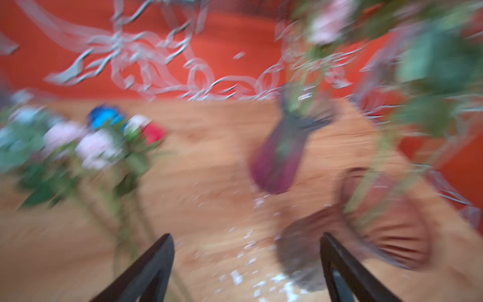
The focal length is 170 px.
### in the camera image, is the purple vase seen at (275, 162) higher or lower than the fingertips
Higher.

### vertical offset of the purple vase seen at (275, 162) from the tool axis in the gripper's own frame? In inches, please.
3.7 in down.

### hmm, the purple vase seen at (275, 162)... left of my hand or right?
Right!

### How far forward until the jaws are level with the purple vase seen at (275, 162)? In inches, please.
9.0 in forward.

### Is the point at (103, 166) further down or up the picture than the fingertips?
Up.

